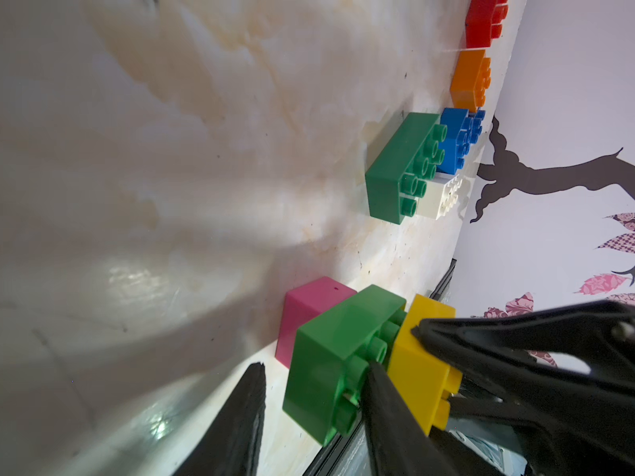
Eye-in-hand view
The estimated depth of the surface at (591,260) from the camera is 0.572 m.
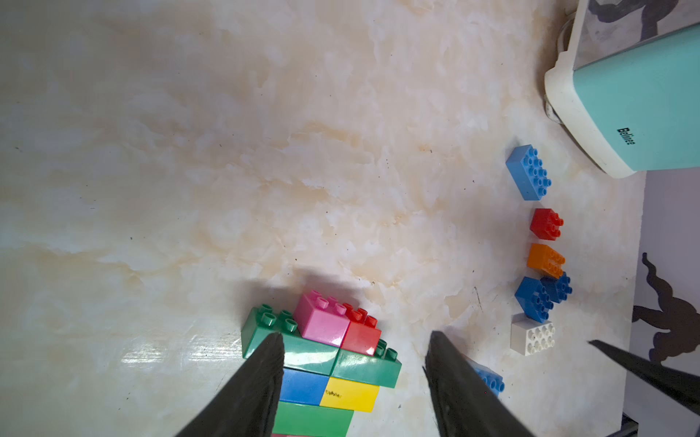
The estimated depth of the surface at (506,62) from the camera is 0.312 m.
